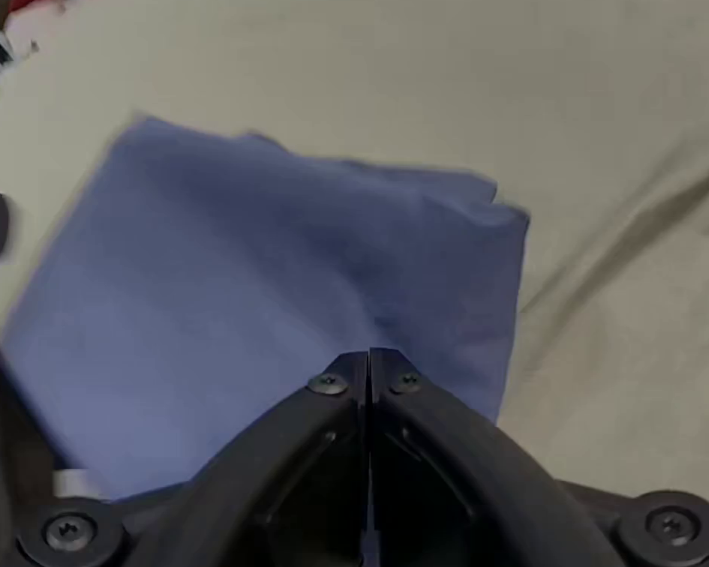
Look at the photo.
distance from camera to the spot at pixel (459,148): 0.19 m.
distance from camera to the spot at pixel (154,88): 0.33 m.
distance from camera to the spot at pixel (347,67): 0.25 m.
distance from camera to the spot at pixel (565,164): 0.17 m.
